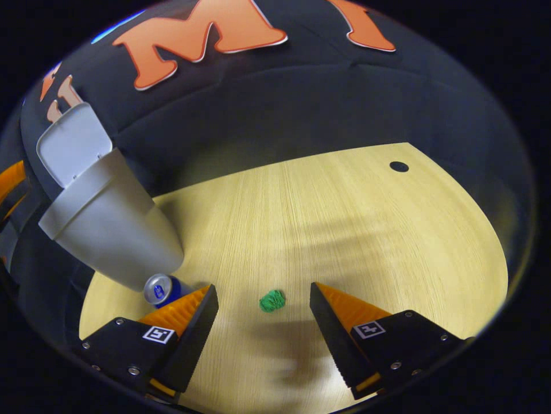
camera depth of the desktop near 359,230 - 12.6 in
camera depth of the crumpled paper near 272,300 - 10.0 in
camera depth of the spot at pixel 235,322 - 9.8 in
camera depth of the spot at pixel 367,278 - 10.0 in
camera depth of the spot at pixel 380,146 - 19.7 in
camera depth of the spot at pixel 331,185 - 16.7 in
